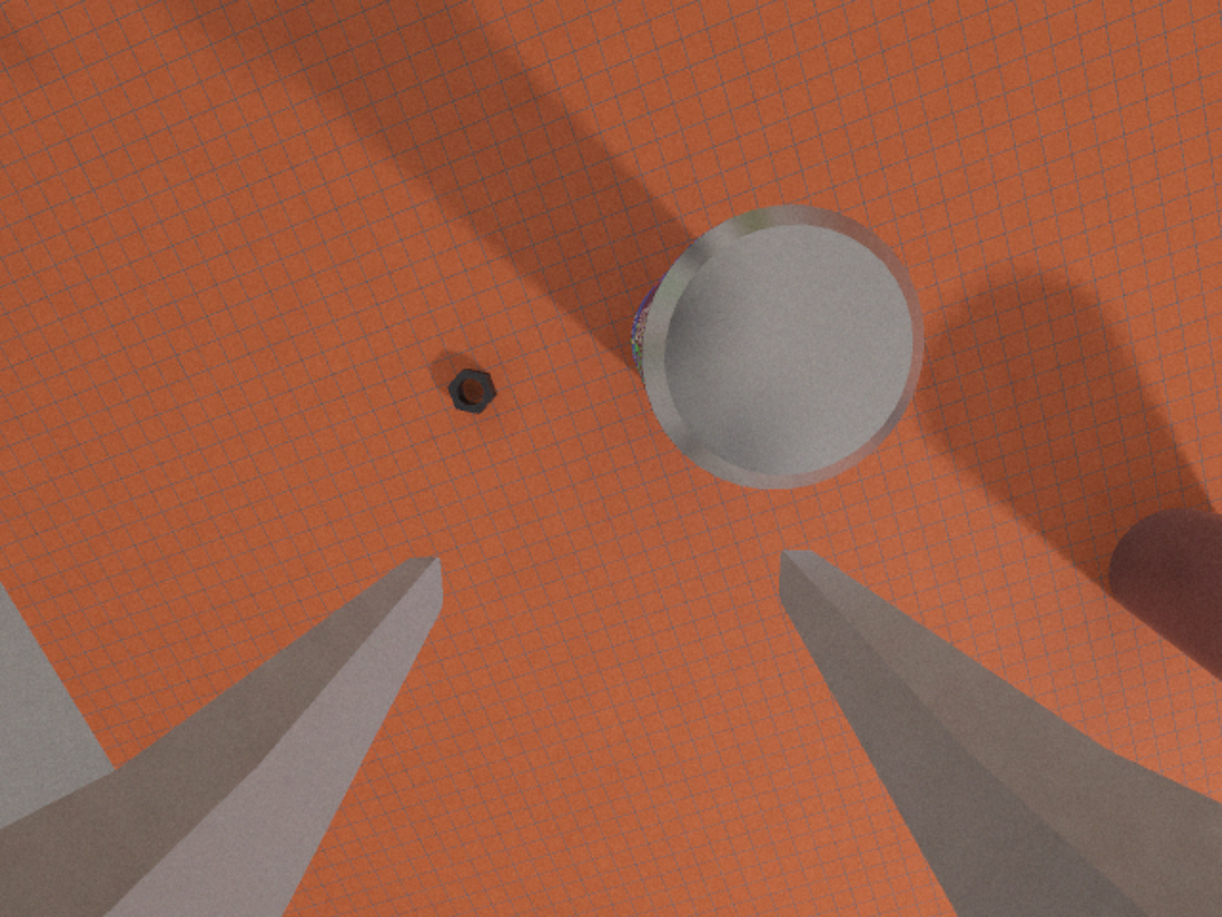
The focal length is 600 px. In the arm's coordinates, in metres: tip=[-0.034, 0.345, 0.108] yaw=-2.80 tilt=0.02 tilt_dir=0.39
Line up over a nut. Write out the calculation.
Nut: pixel (463, 400)
Where the gripper would land: (616, 440)
Error right in the picture ≈ -0.061 m
Error up in the picture ≈ 0.019 m
Picture right, in the arm's axes = (cos(yaw), sin(yaw)) = (cos(-2.80), sin(-2.80)) = (-0.942, -0.335)
Picture up, in the arm's axes = (-sin(yaw), cos(yaw)) = (0.335, -0.942)
Move = error right × picture right + error up × picture up = -0.061 × (-0.942, -0.335) + 0.019 × (0.335, -0.942) = (0.064, 0.003) m
Target = tip + move = (-0.034, 0.345) + (0.064, 0.003) = (0.030, 0.348) m
Distance to move = √(0.064² + 0.003²) = 0.064 m
Lined up before moving (within 0.02 m)? 0.064 ≥ 0.02, so no
